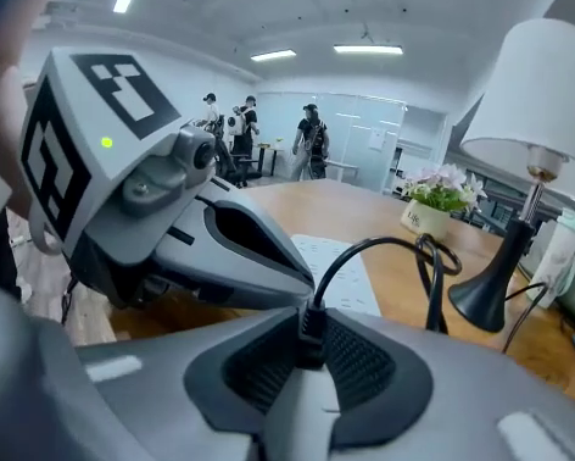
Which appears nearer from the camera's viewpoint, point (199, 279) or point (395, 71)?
point (199, 279)

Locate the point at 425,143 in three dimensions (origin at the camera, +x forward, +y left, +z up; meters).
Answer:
(3.054, -2.951, 1.875)

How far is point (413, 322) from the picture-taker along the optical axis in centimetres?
15.9

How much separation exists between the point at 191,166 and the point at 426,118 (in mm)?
4673

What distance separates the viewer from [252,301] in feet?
0.350

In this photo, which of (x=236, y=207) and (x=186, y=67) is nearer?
(x=236, y=207)

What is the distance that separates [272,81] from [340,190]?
533.0cm

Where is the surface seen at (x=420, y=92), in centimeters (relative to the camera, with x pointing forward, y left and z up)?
(257.8, -265.9, 283.2)

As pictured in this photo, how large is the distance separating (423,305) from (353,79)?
479.3cm

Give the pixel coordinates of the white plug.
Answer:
(297, 417)

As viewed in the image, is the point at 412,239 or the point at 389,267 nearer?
the point at 389,267

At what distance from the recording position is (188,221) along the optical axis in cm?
9.8

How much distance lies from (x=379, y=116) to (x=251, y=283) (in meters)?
4.435

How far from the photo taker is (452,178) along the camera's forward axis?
0.298m

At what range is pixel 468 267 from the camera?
27.2 centimetres

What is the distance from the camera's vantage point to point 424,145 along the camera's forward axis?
10.125 feet

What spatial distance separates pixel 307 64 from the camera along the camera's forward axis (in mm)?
3583

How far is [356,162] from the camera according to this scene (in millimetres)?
3736
